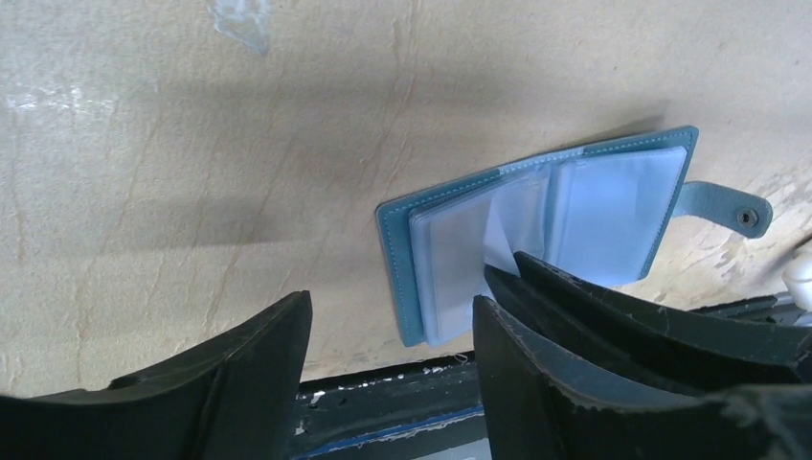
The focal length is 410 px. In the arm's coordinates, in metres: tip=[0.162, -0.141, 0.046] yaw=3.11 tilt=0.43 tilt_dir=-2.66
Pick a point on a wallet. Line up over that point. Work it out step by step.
Wallet: at (576, 205)
Where the gripper would land: (358, 236)
Gap right in the image ≈ 0.111 m
Gap up in the image ≈ -0.002 m
Image right, in the arm's axes = (cos(yaw), sin(yaw)) = (cos(3.11), sin(3.11)) = (-1.000, 0.032)
Image up, in the arm's axes = (-sin(yaw), cos(yaw)) = (-0.032, -1.000)
Move = gap right * image right + gap up * image up = 0.111 * (-1.000, 0.032) + (-0.002) * (-0.032, -1.000) = (-0.111, 0.006) m
Goal = tip + move = (0.162, -0.141) + (-0.111, 0.006) = (0.051, -0.135) m
Length of the move = sqrt((-0.111)^2 + 0.006^2) = 0.111 m
Lined up already (within 0.02 m)? 0.111 >= 0.02, so no
